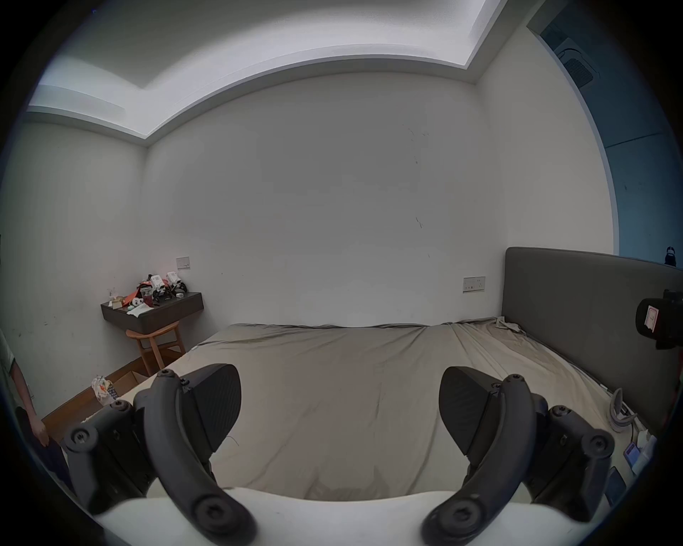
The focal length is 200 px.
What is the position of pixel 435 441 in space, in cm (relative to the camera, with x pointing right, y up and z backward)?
(26.0, -46.4, -39.0)

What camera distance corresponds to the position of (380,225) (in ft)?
3.831

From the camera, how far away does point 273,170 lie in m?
1.174

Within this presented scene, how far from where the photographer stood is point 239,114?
1.124 meters

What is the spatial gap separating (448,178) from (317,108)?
994 millimetres

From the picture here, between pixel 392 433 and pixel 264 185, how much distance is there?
4.731ft

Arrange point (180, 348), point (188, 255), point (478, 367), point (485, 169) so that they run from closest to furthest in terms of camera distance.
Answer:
point (478, 367) < point (485, 169) < point (180, 348) < point (188, 255)

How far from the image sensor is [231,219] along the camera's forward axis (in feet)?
4.110

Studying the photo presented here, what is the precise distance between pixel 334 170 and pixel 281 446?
1342 millimetres

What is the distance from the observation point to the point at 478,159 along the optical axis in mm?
1021

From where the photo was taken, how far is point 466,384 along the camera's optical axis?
0.233ft

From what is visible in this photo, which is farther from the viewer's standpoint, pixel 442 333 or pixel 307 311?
pixel 307 311

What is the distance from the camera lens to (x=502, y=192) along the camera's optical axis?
1037 millimetres

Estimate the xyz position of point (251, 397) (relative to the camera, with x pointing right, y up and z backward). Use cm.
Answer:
(-33.6, -46.2, -61.4)

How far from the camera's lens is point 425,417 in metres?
0.490

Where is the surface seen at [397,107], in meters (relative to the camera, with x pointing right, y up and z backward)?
(0.372, 1.114, -1.025)

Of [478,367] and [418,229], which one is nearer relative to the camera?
[478,367]

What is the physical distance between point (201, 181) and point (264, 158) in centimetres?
58.7

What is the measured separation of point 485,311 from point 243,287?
5.615 ft

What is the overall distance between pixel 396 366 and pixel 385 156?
45.90 inches

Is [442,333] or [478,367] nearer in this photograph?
[478,367]

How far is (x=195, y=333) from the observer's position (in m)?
1.454

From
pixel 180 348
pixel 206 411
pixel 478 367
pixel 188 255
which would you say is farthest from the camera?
pixel 188 255
